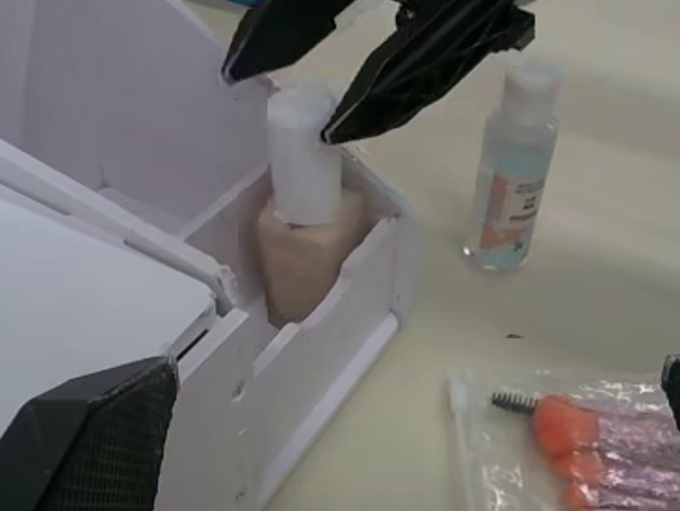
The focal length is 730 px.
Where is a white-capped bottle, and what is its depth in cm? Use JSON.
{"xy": [524, 129], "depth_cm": 30.8}
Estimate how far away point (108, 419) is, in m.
0.078
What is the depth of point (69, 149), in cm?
34.0
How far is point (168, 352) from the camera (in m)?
0.171
